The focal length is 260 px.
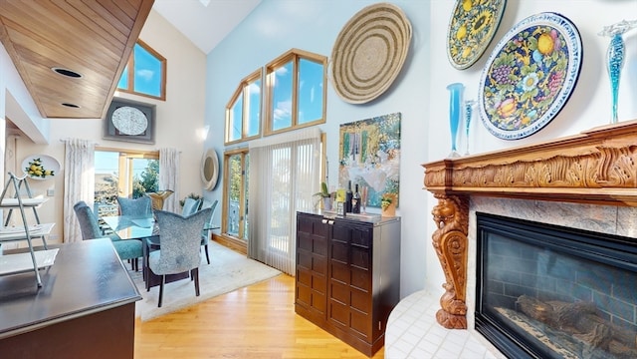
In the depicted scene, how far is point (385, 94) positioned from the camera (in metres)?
2.65

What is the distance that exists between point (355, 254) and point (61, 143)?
5.97 m

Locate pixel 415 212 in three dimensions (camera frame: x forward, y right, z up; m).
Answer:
(2.37, 0.90, -0.31)

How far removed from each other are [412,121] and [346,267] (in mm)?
1483

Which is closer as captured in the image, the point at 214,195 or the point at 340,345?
the point at 340,345

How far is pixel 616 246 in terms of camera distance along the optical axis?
0.94 metres

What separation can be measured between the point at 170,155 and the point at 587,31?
6584 millimetres

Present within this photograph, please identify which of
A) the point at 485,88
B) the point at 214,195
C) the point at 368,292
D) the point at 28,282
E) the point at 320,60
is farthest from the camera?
the point at 214,195

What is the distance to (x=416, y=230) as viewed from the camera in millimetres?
2348

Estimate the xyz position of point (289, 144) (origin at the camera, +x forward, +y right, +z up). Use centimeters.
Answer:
(383, -44, 53)

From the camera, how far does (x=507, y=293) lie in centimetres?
148

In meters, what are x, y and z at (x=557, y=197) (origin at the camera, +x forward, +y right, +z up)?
(1.01, 0.95, -0.07)

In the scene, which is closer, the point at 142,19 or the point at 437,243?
the point at 142,19

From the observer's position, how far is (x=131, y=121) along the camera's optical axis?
5496mm

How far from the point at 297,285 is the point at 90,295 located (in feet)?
6.58

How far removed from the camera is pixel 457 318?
1673 mm

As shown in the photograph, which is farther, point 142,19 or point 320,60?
point 320,60

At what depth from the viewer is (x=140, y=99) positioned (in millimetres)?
5672

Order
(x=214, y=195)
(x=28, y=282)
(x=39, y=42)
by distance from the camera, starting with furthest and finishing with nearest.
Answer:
(x=214, y=195) → (x=39, y=42) → (x=28, y=282)

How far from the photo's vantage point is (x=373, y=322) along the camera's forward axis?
2.06m

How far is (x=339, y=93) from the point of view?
3.01m

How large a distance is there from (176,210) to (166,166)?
1045 millimetres

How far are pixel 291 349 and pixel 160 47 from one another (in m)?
6.75
